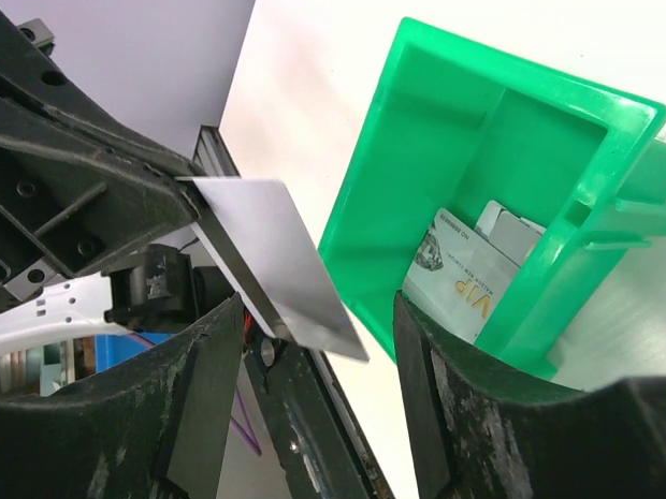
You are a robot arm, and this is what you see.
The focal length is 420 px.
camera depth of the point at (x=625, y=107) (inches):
5
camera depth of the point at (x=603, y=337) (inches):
8
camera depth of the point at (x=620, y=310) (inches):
7
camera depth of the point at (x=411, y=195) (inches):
10
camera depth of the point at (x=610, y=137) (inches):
5
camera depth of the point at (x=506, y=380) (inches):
3
